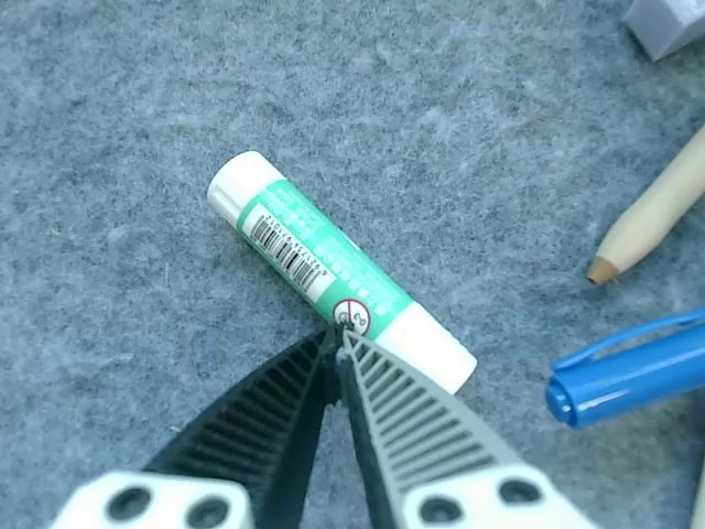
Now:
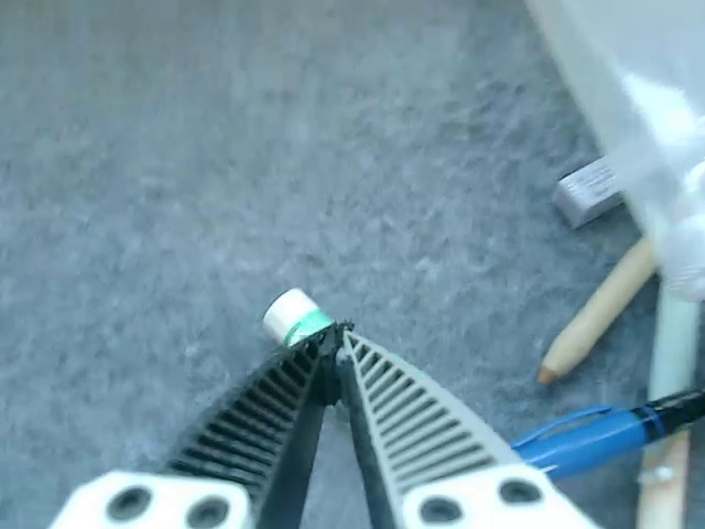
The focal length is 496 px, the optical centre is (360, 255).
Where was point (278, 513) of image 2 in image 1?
on the gripper
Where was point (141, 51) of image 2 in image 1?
out of view
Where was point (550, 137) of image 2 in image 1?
out of view
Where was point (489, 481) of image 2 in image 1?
on the gripper
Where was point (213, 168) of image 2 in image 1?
out of view
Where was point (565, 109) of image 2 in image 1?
out of view
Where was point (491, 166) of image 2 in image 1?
out of view
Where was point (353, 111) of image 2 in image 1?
out of view
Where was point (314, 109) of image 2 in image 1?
out of view
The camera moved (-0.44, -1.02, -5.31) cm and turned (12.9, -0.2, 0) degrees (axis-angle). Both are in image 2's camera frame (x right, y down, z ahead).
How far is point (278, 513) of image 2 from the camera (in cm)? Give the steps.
Match in image 1: it moves with the camera, so can't triangulate
Depth by eye ~ 8.5 cm
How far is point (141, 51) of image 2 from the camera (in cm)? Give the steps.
Match in image 1: out of view, so can't triangulate
Depth by eye ~ 25.7 cm
